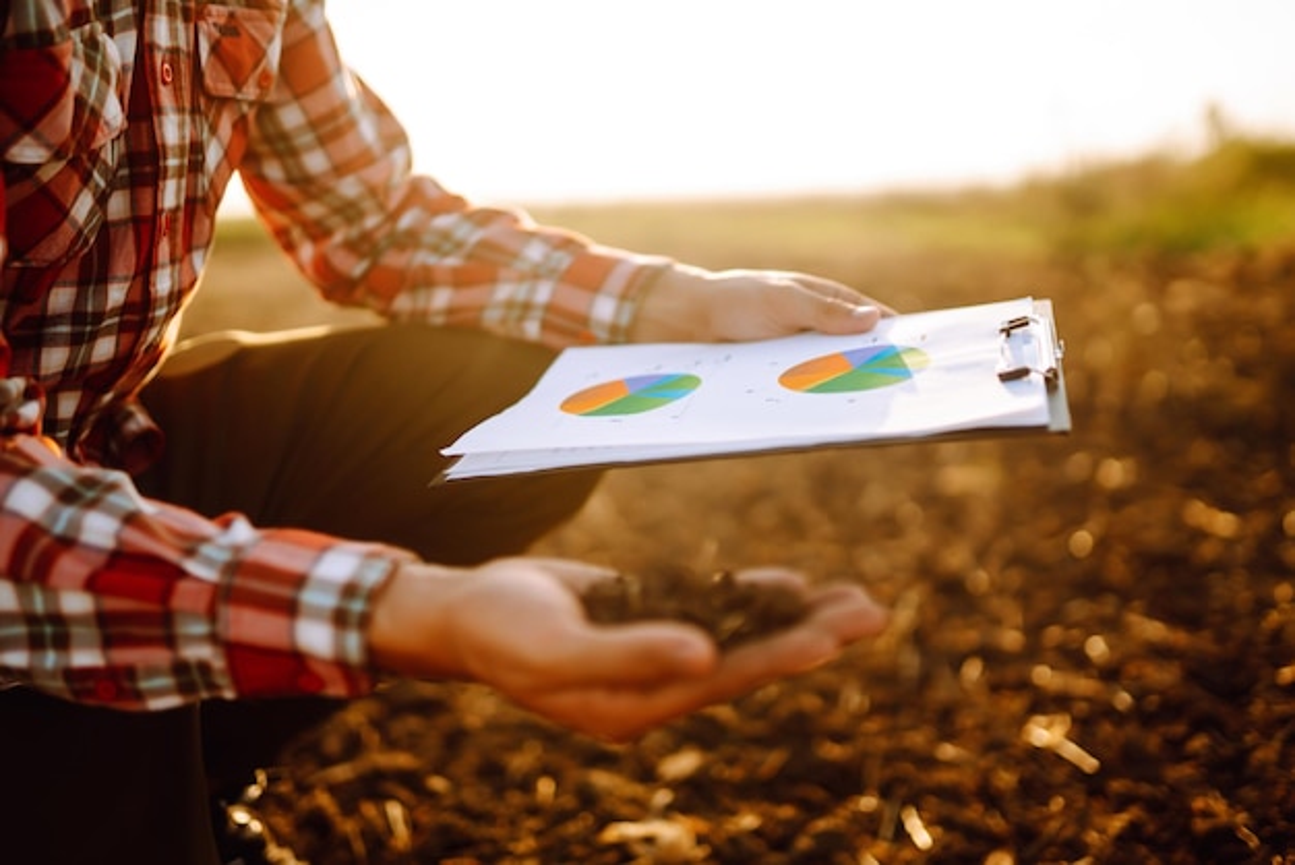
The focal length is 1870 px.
[request] Is the camera closer to the spot at (563, 276) than to the clipboard?
(A) Yes (B) No
[reply] (B)
[request] What's the distance from my viewpoint to the spot at (187, 108)?
(A) 247.9 cm (B) 150.5 cm (C) 408.6 cm (D) 91.3 cm
[reply] (D)
[request] How far does the spot at (1035, 373) lie from the point of view of this shot?
(A) 83.4 cm (B) 132.2 cm
[reply] (A)
